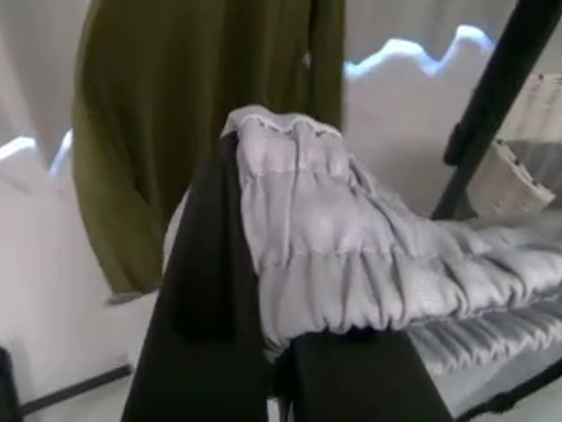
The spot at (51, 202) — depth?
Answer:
about 1.252 m
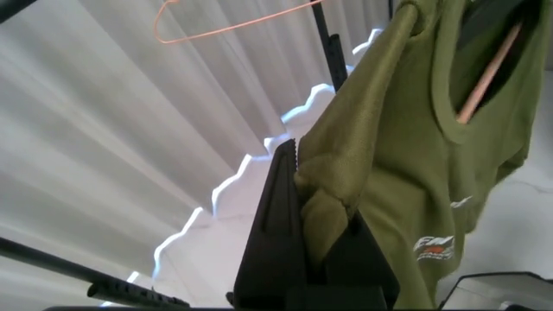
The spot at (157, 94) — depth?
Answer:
about 1.074 m
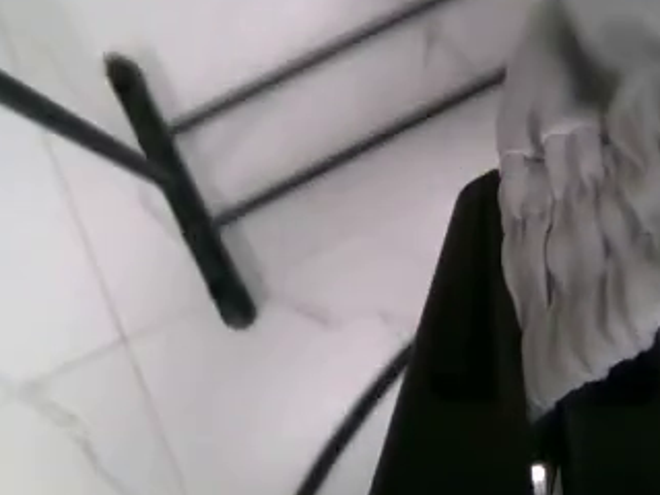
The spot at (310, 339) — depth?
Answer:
about 0.875 m
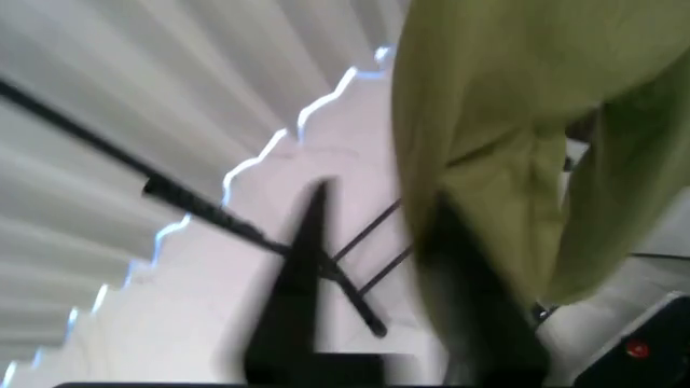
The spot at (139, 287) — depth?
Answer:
about 1.403 m
